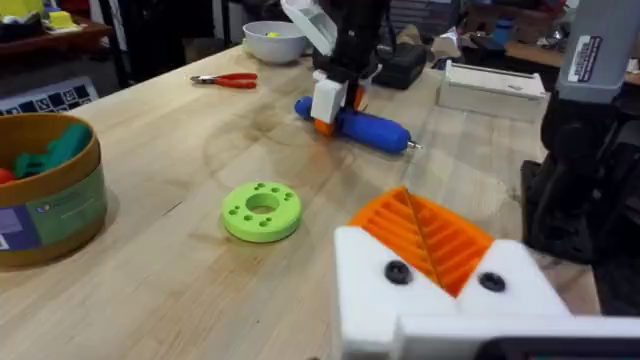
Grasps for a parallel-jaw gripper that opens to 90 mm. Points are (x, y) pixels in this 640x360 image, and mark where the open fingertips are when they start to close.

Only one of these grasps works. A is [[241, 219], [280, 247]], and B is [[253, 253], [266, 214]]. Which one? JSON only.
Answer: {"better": "B", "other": "finger_hits_object"}

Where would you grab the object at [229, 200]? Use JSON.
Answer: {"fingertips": [[259, 211], [309, 238]]}

